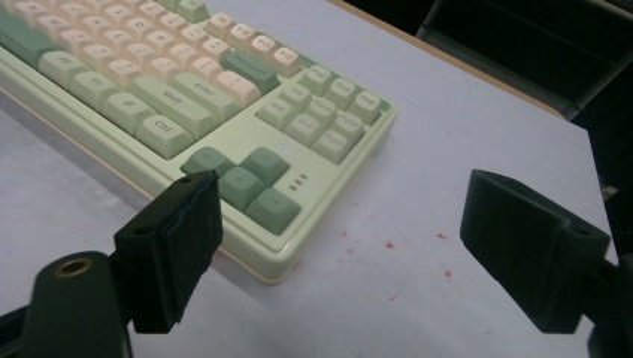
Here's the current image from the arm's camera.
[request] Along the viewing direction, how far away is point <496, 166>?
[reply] 281mm
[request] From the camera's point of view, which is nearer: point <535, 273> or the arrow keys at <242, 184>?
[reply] point <535, 273>
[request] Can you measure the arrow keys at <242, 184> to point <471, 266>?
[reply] 144mm
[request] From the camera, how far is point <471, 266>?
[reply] 195mm
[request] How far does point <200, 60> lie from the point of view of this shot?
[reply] 201mm
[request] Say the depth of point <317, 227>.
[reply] 161mm
